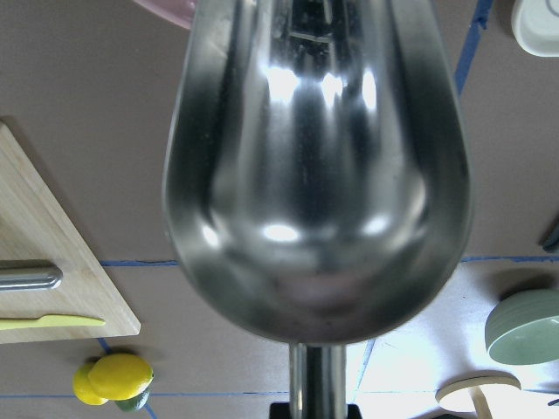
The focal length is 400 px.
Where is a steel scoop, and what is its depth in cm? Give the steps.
Position in the image: (290, 262)
Edges: (165, 172), (468, 172)
Size in pixels = 468 - 165 = 303 px
Physical size ~ 9.9 cm
Distance from the camera = focal length * physical size / size in pixels = 400 * 9.9 / 303 = 13.1 cm
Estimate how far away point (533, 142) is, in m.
0.345
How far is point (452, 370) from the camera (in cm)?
68.5
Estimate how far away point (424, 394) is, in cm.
76.4
